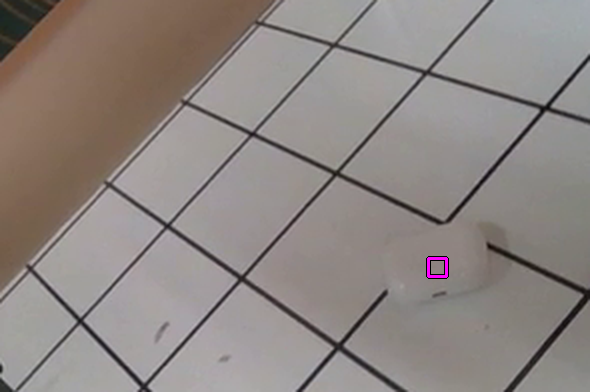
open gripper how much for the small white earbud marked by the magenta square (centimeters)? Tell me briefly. I'd say 5.8 centimeters.
